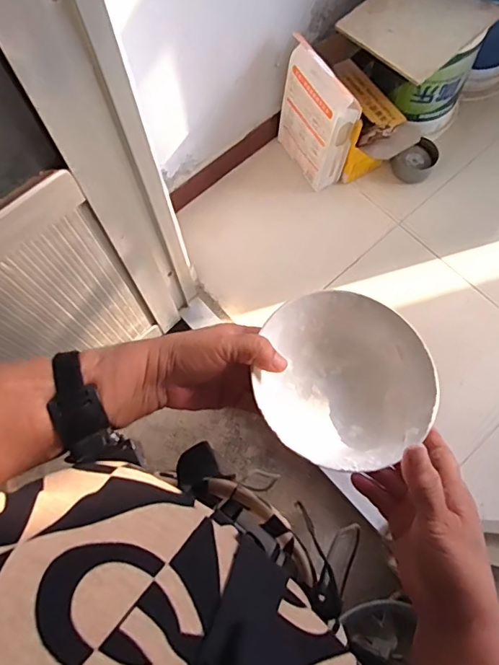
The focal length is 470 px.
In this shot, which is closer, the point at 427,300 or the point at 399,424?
the point at 399,424

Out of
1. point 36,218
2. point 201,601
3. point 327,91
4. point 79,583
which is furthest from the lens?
point 327,91

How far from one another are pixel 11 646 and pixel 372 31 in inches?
59.98

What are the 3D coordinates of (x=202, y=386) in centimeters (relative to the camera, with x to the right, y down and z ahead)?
(-4.0, 4.7, 41.0)

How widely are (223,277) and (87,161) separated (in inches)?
33.82

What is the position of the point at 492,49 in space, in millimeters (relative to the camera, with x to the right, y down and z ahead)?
(830, -968, 1617)

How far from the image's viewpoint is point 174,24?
43.21 inches

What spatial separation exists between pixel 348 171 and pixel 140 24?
79.1cm

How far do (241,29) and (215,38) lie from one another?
0.087m

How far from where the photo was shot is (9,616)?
178mm

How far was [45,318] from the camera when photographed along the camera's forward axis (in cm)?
92.8

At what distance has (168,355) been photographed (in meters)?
0.375

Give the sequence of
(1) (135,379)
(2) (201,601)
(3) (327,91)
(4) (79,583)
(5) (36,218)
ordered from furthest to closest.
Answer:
(3) (327,91)
(5) (36,218)
(1) (135,379)
(2) (201,601)
(4) (79,583)

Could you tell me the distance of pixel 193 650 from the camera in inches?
8.38

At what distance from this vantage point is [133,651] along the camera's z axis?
0.633 feet

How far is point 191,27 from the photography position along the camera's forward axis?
1.140 m

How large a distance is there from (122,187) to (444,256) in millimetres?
1059

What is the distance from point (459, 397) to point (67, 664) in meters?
1.370

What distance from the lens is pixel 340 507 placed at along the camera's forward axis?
4.006 ft

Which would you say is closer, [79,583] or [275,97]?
[79,583]

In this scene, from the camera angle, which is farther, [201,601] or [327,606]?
[327,606]

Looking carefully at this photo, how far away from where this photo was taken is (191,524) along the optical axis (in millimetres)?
286

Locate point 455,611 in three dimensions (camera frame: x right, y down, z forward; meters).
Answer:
(0.134, 0.182, 0.308)
